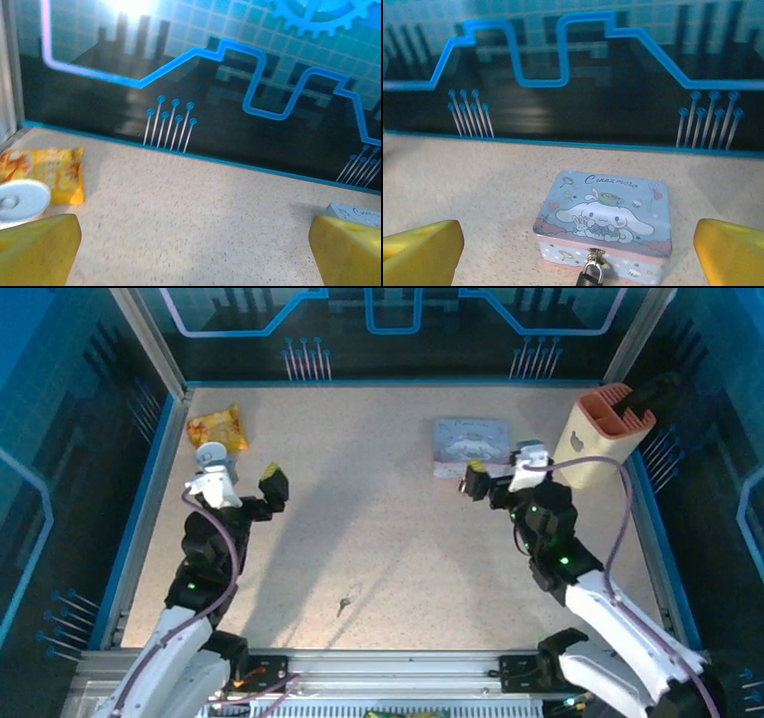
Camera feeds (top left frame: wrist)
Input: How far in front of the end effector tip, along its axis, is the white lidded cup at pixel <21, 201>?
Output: ~6.4 in
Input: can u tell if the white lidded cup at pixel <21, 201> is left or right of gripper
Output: left
